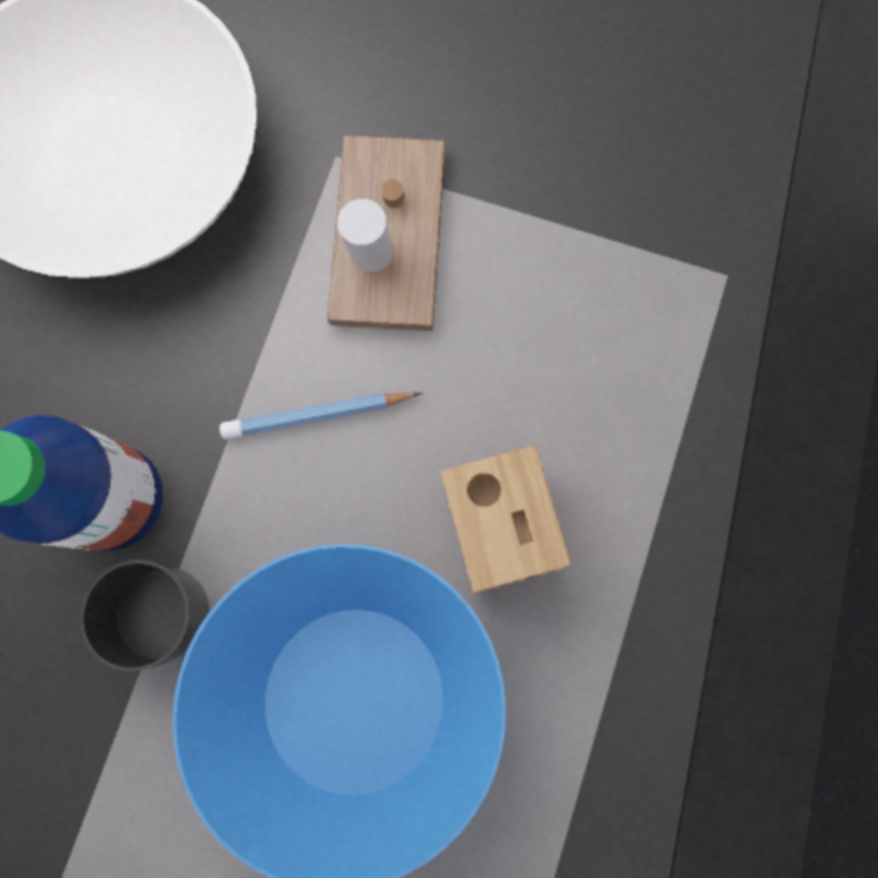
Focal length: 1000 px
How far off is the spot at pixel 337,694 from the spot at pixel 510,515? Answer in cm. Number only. 13.6
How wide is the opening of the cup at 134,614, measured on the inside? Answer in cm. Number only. 5.0
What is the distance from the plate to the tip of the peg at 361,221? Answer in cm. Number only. 4.4
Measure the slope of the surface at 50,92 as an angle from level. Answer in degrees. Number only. 33
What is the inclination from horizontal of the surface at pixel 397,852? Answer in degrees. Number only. 60
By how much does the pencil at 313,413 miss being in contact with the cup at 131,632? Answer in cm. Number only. 7.2
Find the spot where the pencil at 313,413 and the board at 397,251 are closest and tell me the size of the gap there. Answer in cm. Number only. 3.6
